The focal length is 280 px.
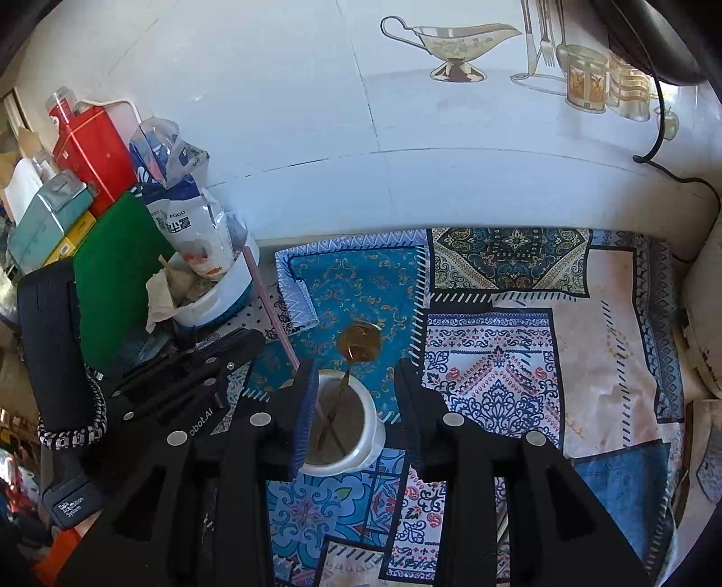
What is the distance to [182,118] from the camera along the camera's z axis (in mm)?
275

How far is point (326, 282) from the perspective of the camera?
42.4cm

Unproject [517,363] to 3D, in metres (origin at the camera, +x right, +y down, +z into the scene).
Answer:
(0.189, 0.075, 0.274)

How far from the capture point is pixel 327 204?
37.2cm

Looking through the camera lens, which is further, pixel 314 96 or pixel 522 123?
pixel 314 96

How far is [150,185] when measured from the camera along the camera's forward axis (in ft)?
0.76

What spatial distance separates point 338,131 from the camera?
0.911ft

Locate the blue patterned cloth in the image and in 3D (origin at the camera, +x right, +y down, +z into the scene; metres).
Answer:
[361, 280], at (0.013, -0.026, 0.407)

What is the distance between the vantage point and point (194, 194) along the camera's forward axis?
0.26m

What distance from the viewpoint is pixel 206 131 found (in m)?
0.29

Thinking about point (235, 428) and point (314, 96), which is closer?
point (235, 428)

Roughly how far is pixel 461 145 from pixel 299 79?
7.52 inches

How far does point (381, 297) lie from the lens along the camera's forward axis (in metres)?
0.38

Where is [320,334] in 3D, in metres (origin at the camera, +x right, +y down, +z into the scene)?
(-0.044, 0.048, 0.371)

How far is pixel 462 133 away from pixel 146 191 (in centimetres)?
36.9

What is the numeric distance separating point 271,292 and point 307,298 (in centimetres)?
7.3

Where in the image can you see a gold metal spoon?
(359, 346)

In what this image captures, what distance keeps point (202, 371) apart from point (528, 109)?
1.169 ft

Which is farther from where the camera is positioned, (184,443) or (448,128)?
(448,128)

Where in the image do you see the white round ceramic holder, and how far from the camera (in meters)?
(361,452), 0.186 meters
